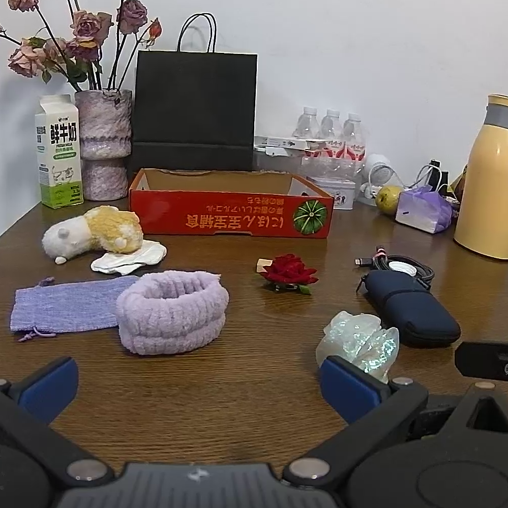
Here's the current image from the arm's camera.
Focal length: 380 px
(1) Is the purple fluffy headband narrow enough to fit between the fingers when they open to 8 in?
A. Yes
B. No
Solution: A
(2) To place the plush toy at the milk carton at column 58, row 127, would a person move it down or up in the picture?
A. down
B. up
Solution: B
(3) Which way along the image's horizontal axis does the red cardboard box at column 219, row 201 need to go to meet the milk carton at column 58, row 127? Choose left or right.
A. right
B. left
Solution: B
(4) Image-space vertical direction needed to move the plush toy onto the purple fluffy headband: up or down?
A. down
B. up
Solution: A
(5) The red cardboard box at column 219, row 201 is where the plush toy has to end up. Which way does it move, left or right?
A. right
B. left
Solution: A
(6) Which way across the photo must the milk carton at column 58, row 127 be dragged so that it reaches the purple fluffy headband? Choose right or left.
A. left
B. right
Solution: B
